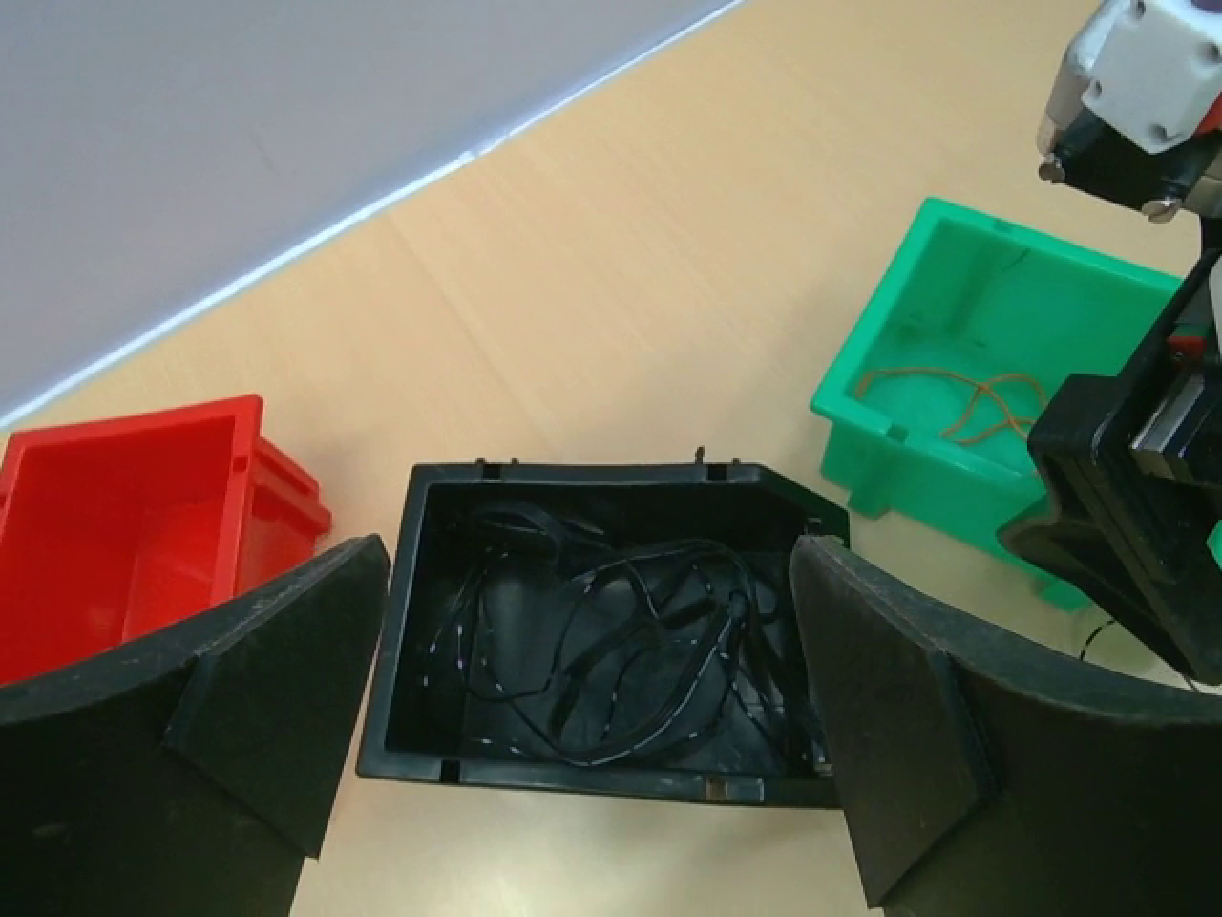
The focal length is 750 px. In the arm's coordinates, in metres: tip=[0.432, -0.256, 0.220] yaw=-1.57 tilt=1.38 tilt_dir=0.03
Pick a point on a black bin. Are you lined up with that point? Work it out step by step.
Black bin: at (592, 629)
Going straight down, the gripper lands at: (661, 714)
Offset right in the picture ≈ -0.031 m
Offset up in the picture ≈ 0.040 m
Picture right, in the arm's axes = (cos(yaw), sin(yaw)) = (cos(-1.57), sin(-1.57)) = (0.001, -1.000)
Picture up, in the arm's axes = (-sin(yaw), cos(yaw)) = (1.000, 0.001)
Move = offset right * picture right + offset up * picture up = -0.031 * (0.001, -1.000) + 0.040 * (1.000, 0.001) = (0.040, 0.031) m
Target = tip + move = (0.432, -0.256) + (0.040, 0.031) = (0.472, -0.225) m
Length of the move = sqrt(0.040^2 + 0.031^2) = 0.051 m
Lined up (within 0.02 m)? 0.051 >= 0.02, so no
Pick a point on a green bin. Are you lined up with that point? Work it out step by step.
Green bin: at (982, 297)
Going straight down, the gripper lands at: (661, 714)
Offset right in the picture ≈ 0.157 m
Offset up in the picture ≈ 0.176 m
Picture right, in the arm's axes = (cos(yaw), sin(yaw)) = (cos(-1.57), sin(-1.57)) = (0.001, -1.000)
Picture up, in the arm's axes = (-sin(yaw), cos(yaw)) = (1.000, 0.001)
Move = offset right * picture right + offset up * picture up = 0.157 * (0.001, -1.000) + 0.176 * (1.000, 0.001) = (0.176, -0.157) m
Target = tip + move = (0.432, -0.256) + (0.176, -0.157) = (0.608, -0.413) m
Length of the move = sqrt(0.176^2 + (-0.157)^2) = 0.236 m
Lined up (within 0.02 m)? 0.236 >= 0.02, so no
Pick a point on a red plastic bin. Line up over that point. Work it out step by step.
Red plastic bin: at (142, 520)
Going straight down, the gripper lands at: (661, 714)
Offset right in the picture ≈ -0.269 m
Offset up in the picture ≈ 0.102 m
Picture right, in the arm's axes = (cos(yaw), sin(yaw)) = (cos(-1.57), sin(-1.57)) = (0.001, -1.000)
Picture up, in the arm's axes = (-sin(yaw), cos(yaw)) = (1.000, 0.001)
Move = offset right * picture right + offset up * picture up = -0.269 * (0.001, -1.000) + 0.102 * (1.000, 0.001) = (0.102, 0.269) m
Target = tip + move = (0.432, -0.256) + (0.102, 0.269) = (0.534, 0.013) m
Length of the move = sqrt(0.102^2 + 0.269^2) = 0.288 m
Lined up to begin with (within 0.02 m)? 0.288 >= 0.02, so no
